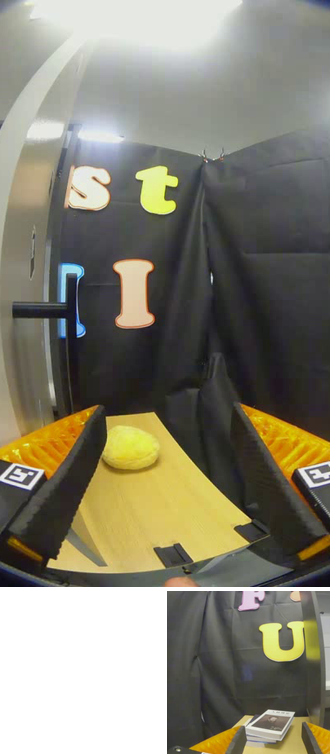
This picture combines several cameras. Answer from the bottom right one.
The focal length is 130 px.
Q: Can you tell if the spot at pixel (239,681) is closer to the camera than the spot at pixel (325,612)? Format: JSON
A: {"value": false}
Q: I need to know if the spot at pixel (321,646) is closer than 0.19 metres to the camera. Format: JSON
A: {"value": true}
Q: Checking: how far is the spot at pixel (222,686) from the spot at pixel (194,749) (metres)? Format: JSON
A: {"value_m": 0.340}
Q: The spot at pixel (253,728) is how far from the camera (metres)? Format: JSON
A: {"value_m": 0.229}
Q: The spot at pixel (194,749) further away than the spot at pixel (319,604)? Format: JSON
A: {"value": false}
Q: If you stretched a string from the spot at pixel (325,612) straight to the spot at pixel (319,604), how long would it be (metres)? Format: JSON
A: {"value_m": 0.029}
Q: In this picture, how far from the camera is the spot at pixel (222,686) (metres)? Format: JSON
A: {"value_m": 0.426}
